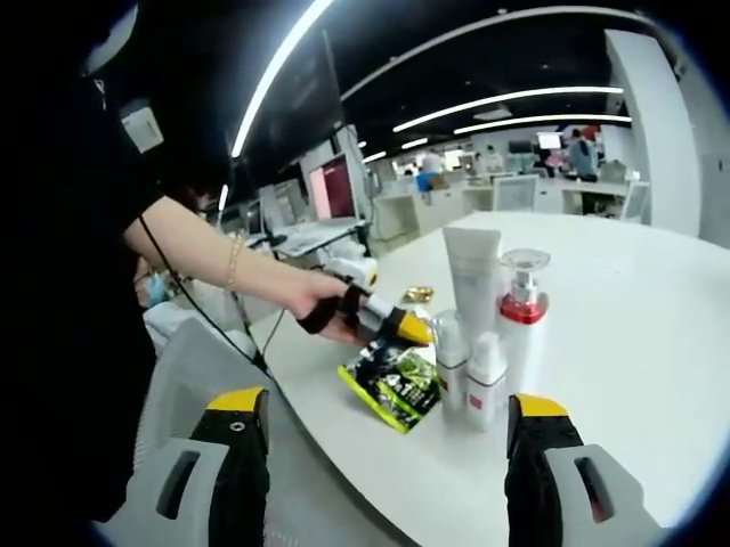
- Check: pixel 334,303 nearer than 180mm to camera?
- No.
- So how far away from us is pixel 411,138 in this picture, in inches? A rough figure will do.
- 184in.
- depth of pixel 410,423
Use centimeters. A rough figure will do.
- 23cm.
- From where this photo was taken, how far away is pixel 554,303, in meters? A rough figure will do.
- 0.34m.
